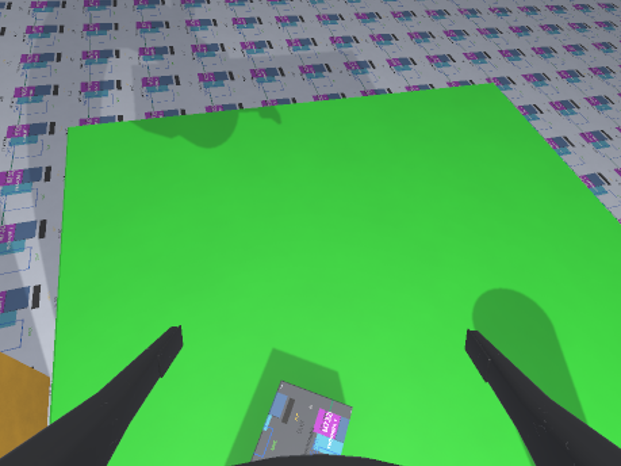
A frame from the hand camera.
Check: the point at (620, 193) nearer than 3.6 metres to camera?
yes

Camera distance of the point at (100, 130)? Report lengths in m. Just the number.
0.42

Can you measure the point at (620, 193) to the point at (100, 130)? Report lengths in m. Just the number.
1.89

